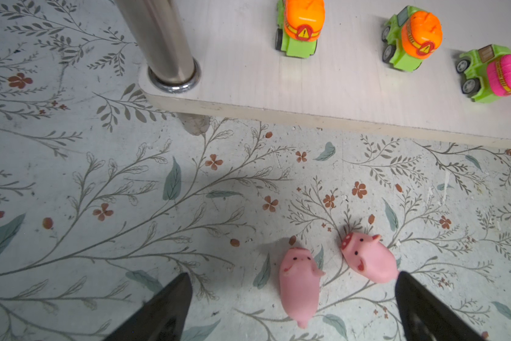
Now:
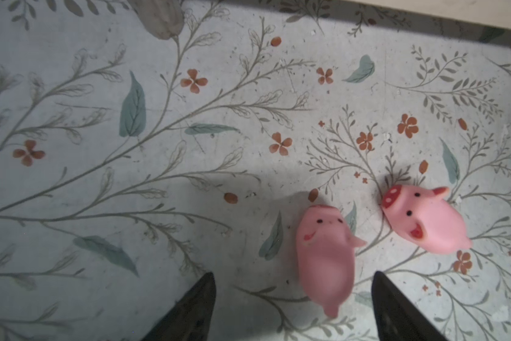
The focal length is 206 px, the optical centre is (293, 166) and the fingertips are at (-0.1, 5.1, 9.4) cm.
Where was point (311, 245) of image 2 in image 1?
[288, 276]
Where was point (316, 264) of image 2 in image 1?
[291, 289]
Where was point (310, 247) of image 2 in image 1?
[287, 277]
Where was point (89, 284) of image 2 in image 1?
[133, 306]
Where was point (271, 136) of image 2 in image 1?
[264, 198]
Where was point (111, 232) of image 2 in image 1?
[152, 268]
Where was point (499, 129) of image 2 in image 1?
[425, 191]
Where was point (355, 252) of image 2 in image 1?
[322, 282]
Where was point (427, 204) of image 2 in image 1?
[367, 246]
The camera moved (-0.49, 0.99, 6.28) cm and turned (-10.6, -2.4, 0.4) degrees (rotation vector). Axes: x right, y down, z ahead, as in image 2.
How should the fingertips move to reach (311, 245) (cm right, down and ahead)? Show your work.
Match in image 1: (288, 276)
Lens distortion: small, but non-square pixels can throw off triangulation
Depth ≈ 10.1 cm
Right of the camera ≈ 0.9 cm
Down from the camera ≈ 3.6 cm
From the fingertips = (right, down, depth) − fingertips = (0.9, 3.6, 10.1) − (-0.1, 5.1, 9.4) = (1.0, -1.5, 0.7) cm
Is that point where the fingertips would close? maybe
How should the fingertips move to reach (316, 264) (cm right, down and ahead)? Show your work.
Match in image 1: (291, 289)
Lens distortion: small, but non-square pixels can throw off triangulation
Depth ≈ 10.0 cm
Right of the camera ≈ 1.1 cm
Down from the camera ≈ 4.4 cm
From the fingertips = (right, down, depth) − fingertips = (1.1, 4.4, 10.0) − (-0.1, 5.1, 9.4) = (1.2, -0.7, 0.6) cm
Is that point where the fingertips would close? maybe
